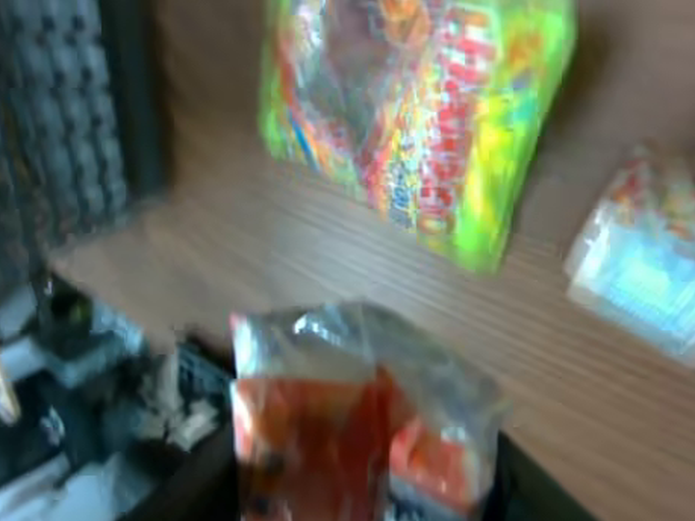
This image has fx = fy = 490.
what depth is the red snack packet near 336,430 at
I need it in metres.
The depth is 0.086 metres.
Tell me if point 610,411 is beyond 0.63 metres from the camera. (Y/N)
N
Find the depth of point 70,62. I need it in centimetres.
Close to 38.3 centimetres.
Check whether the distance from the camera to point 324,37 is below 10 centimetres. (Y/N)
N
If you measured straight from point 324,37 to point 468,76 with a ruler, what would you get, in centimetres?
8.9 centimetres
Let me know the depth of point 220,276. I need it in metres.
Depth: 0.473 metres.
